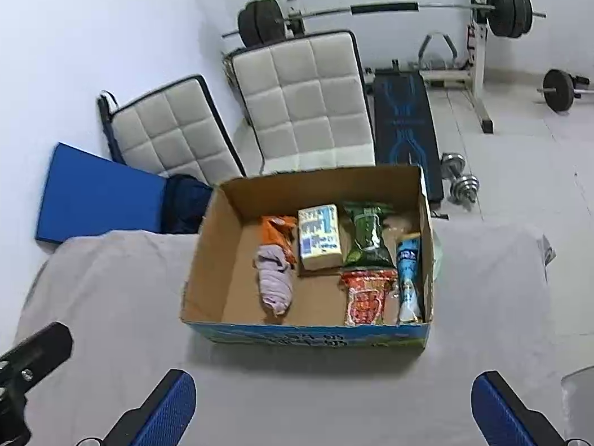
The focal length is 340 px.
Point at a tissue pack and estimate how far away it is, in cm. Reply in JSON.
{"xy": [319, 237], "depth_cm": 60.5}
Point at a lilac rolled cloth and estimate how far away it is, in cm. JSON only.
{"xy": [274, 282], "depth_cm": 58.4}
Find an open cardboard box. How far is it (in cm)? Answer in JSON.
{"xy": [205, 265], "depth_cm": 57.4}
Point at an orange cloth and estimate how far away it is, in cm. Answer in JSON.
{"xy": [277, 230], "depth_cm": 64.3}
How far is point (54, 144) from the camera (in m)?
0.819
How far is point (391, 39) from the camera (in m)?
2.131
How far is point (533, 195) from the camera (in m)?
1.647
